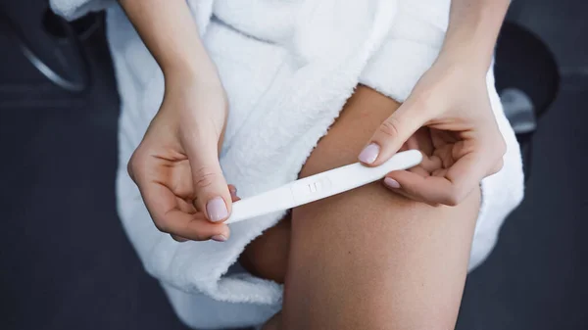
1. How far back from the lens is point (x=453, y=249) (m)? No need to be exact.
0.48
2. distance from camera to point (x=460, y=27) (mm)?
503
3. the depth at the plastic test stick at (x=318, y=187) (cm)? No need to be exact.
46
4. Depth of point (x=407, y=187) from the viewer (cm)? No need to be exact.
46
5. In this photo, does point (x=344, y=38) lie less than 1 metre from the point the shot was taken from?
yes
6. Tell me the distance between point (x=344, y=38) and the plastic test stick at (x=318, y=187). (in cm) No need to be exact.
12
